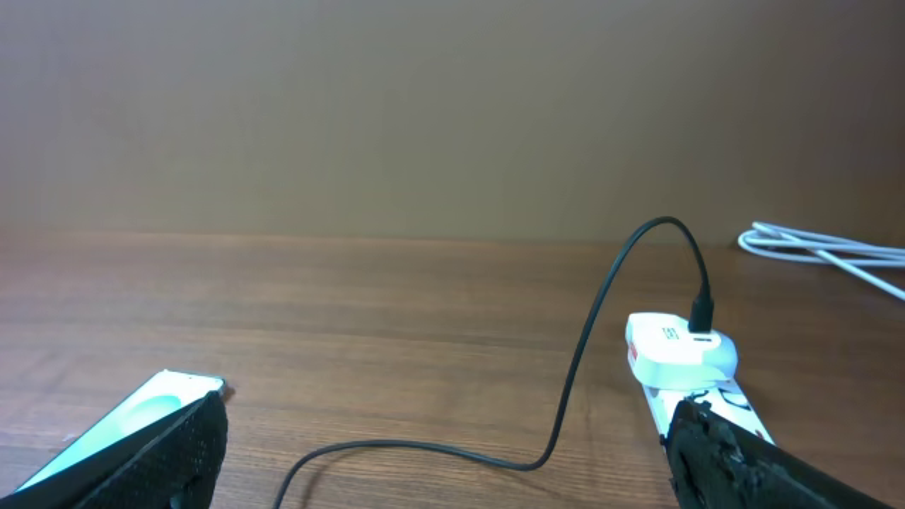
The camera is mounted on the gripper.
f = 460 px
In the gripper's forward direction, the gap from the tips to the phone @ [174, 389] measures 214 millimeters.
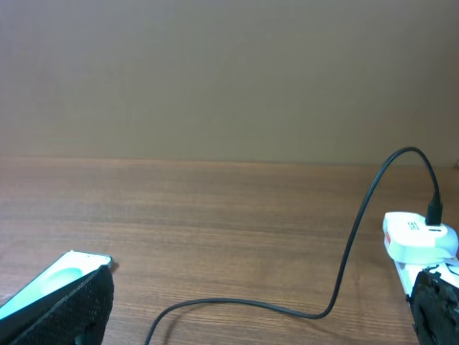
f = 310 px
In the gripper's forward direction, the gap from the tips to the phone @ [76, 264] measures 214 millimeters.
